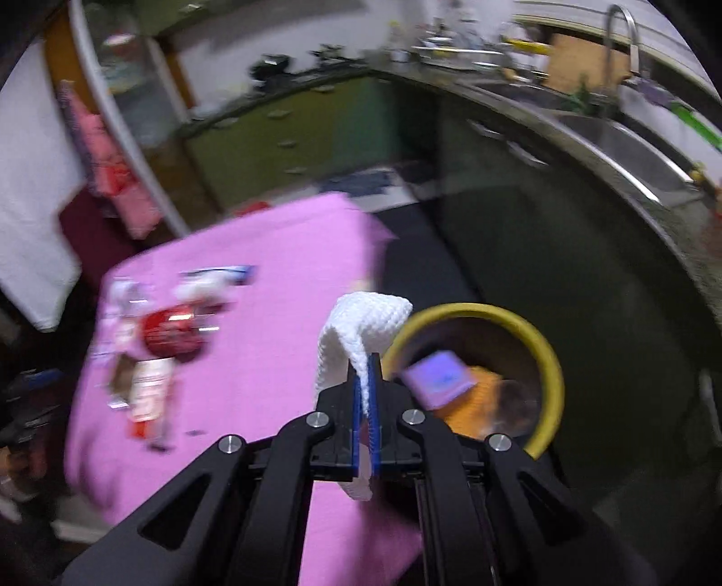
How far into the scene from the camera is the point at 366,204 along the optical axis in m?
1.665

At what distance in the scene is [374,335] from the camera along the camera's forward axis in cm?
12.0

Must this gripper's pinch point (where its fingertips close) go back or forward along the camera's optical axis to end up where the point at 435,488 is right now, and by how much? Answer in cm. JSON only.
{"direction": "back", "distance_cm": 7.8}

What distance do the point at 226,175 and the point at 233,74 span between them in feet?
2.852

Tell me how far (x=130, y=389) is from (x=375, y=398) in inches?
15.51

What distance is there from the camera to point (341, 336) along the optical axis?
0.358 feet

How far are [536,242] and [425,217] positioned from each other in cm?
94.1

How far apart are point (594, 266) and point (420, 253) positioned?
3.157ft

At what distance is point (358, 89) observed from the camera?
1.368 m

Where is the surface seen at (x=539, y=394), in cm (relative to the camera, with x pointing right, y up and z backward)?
(22.8, -12.2, -28.3)

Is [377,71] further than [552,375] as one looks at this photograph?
Yes

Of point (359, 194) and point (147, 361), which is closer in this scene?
point (147, 361)

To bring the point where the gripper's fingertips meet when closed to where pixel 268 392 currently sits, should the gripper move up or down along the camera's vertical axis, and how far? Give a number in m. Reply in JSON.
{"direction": "down", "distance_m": 0.071}

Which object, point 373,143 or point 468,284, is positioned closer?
point 468,284

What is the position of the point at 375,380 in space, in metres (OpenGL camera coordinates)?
(0.006, -0.030, -0.097)

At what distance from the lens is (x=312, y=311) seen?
34.6 cm

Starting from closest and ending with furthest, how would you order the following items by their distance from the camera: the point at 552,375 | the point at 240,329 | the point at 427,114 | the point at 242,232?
the point at 552,375
the point at 240,329
the point at 242,232
the point at 427,114

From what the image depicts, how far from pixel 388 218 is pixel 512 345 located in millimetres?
1297

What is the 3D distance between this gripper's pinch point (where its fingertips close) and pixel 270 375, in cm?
21.0

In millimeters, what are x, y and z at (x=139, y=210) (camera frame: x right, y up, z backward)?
(-1119, 448, -1036)

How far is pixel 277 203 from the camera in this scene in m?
1.876

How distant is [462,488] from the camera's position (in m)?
0.049

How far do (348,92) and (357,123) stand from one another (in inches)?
9.06

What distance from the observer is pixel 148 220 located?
3.631ft

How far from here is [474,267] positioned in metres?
1.013

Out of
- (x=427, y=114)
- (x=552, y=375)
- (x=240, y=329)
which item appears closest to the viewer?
(x=552, y=375)

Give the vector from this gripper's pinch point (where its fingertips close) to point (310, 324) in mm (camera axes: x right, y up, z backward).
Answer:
(-60, 4, -206)
